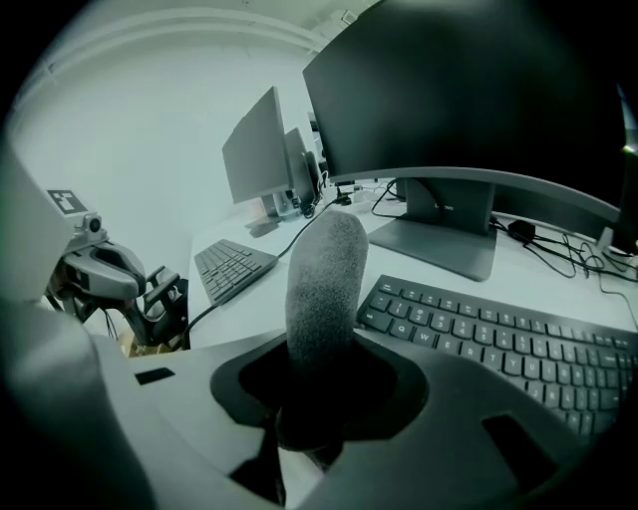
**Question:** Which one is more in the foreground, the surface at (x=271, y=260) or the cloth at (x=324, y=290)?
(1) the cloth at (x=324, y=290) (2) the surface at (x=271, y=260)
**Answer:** (1) the cloth at (x=324, y=290)

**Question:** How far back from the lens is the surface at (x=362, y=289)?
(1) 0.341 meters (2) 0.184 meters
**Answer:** (2) 0.184 meters

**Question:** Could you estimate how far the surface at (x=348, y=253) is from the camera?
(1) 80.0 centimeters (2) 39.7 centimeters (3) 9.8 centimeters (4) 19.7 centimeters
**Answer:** (3) 9.8 centimeters

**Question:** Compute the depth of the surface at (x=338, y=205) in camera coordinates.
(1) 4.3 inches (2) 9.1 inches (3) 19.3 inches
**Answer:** (3) 19.3 inches

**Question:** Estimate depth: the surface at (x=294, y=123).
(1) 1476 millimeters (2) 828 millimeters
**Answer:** (1) 1476 millimeters

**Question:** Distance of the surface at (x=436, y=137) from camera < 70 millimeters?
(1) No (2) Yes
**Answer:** (1) No

